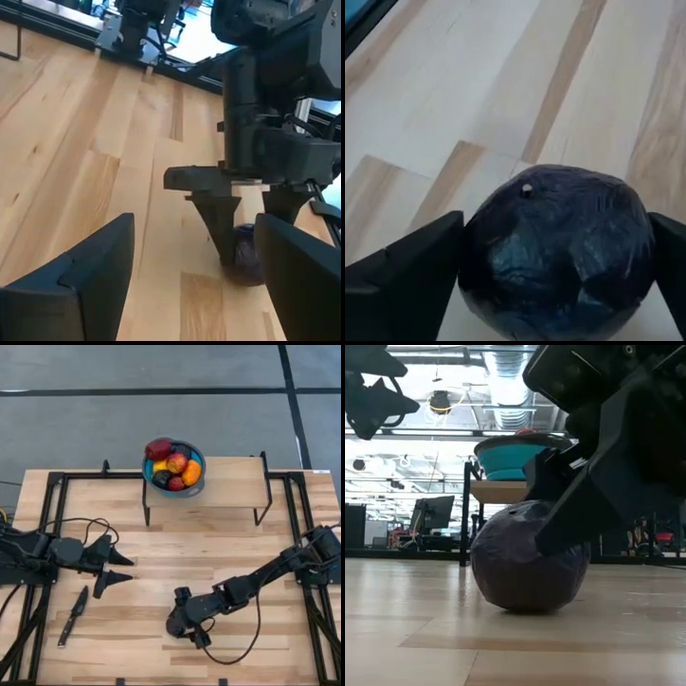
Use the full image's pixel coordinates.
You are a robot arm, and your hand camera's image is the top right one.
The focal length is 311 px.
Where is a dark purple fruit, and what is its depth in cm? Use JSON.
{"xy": [555, 248], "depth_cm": 8.2}
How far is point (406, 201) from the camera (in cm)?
15.2
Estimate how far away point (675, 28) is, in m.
0.200
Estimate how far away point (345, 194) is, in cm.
15.6
